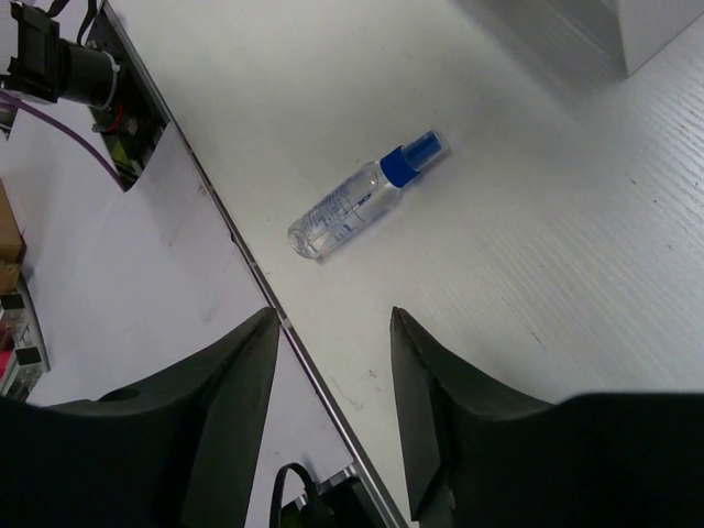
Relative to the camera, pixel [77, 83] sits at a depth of 18.1 in.
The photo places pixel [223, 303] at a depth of 16.2 in.
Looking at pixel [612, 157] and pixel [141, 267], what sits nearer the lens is pixel [612, 157].
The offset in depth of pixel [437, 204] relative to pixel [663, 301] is 2.8 in.
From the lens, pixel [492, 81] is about 10.2 in away.
